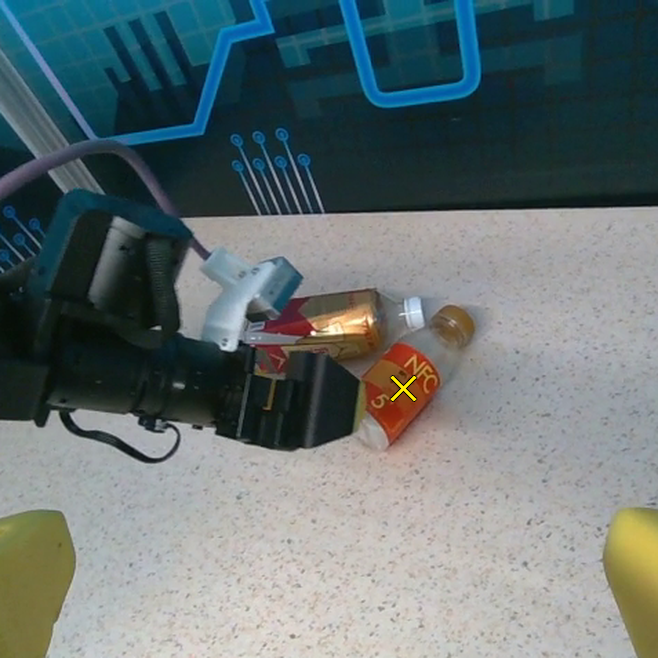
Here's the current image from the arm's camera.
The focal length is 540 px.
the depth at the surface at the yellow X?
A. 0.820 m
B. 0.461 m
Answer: B
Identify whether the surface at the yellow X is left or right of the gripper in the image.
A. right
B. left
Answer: A
